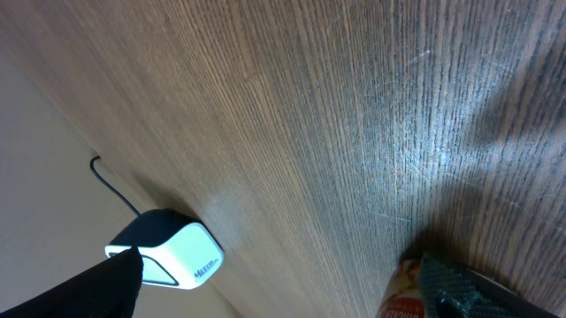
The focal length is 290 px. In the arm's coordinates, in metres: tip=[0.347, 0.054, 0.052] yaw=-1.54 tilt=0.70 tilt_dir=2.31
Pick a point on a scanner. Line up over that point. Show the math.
Scanner: at (167, 252)
Going straight down, the gripper lands at: (356, 147)
Offset right in the picture ≈ -0.157 m
Offset up in the picture ≈ -0.218 m
Picture right, in the arm's axes = (cos(yaw), sin(yaw)) = (cos(-1.54), sin(-1.54)) = (0.031, -1.000)
Picture up, in the arm's axes = (-sin(yaw), cos(yaw)) = (1.000, 0.031)
Move = offset right · picture right + offset up · picture up = -0.157 · (0.031, -1.000) + (-0.218) · (1.000, 0.031) = (-0.223, 0.150) m
Goal = tip + move = (0.347, 0.054) + (-0.223, 0.150) = (0.124, 0.204) m
Distance to move = √((-0.223)² + 0.150²) = 0.269 m
Lined up already (within 0.02 m)? 0.269 ≥ 0.02, so no
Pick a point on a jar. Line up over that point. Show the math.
Jar: at (408, 292)
Going straight down, the gripper lands at: (356, 147)
Offset right in the picture ≈ 0.049 m
Offset up in the picture ≈ -0.055 m
Picture right, in the arm's axes = (cos(yaw), sin(yaw)) = (cos(-1.54), sin(-1.54)) = (0.031, -1.000)
Picture up, in the arm's axes = (-sin(yaw), cos(yaw)) = (1.000, 0.031)
Move = offset right · picture right + offset up · picture up = 0.049 · (0.031, -1.000) + (-0.055) · (1.000, 0.031) = (-0.053, -0.051) m
Goal = tip + move = (0.347, 0.054) + (-0.053, -0.051) = (0.294, 0.003) m
Distance to move = √((-0.053)² + (-0.051)²) = 0.074 m
Lined up already (within 0.02 m)? 0.074 ≥ 0.02, so no
